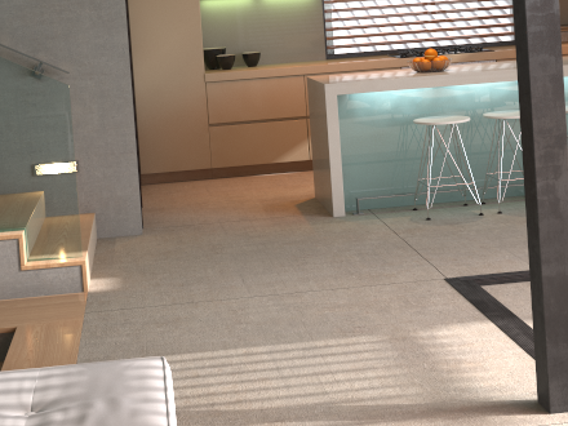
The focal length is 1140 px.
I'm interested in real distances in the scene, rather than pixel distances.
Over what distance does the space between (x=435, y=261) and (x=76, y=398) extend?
3.33 m

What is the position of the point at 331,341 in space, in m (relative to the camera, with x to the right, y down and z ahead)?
(0.20, 0.55, 5.10)

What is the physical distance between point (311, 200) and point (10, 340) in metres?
3.25

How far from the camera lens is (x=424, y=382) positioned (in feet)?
14.9

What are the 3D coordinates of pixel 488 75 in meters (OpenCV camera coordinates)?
(1.39, -0.93, 7.74)

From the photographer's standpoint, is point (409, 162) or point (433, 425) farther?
point (409, 162)

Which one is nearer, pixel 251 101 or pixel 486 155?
pixel 486 155

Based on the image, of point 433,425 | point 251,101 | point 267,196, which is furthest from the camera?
point 251,101

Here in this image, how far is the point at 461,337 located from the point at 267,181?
4537mm

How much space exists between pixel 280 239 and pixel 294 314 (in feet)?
5.53

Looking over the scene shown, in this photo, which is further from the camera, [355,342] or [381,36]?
[381,36]

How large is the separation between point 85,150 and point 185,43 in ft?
7.44

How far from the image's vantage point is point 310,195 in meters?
8.64

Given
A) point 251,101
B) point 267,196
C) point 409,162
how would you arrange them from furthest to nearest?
point 251,101 > point 267,196 > point 409,162

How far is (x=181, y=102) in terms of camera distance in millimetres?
9542

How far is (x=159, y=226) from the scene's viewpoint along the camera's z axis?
25.8 ft

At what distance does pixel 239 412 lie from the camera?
14.2 feet

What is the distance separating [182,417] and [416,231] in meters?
3.15

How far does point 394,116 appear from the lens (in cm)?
788

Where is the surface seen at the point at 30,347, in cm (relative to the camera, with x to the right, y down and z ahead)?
(-115, 61, 528)

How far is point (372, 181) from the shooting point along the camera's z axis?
794cm

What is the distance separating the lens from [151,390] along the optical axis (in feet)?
11.2

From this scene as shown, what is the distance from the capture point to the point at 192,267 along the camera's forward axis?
21.7 ft
